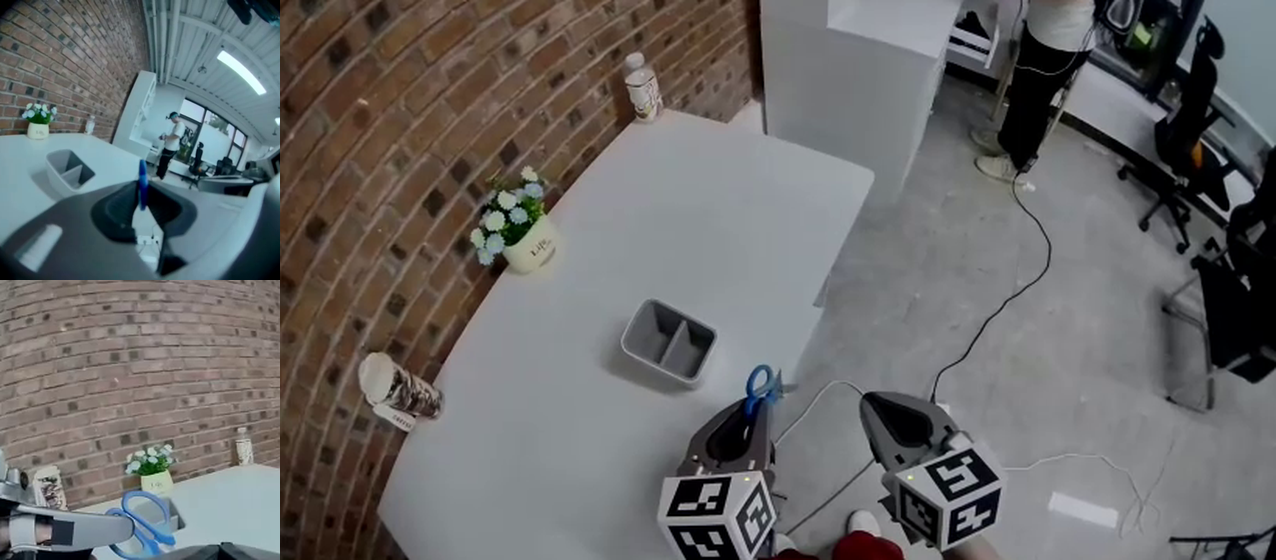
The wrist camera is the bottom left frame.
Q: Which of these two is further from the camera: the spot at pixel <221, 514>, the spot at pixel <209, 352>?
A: the spot at pixel <209, 352>
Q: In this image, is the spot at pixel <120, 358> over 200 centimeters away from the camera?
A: no
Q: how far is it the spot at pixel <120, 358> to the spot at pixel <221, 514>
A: about 72.7 centimeters
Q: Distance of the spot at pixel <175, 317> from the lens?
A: about 88.6 centimeters
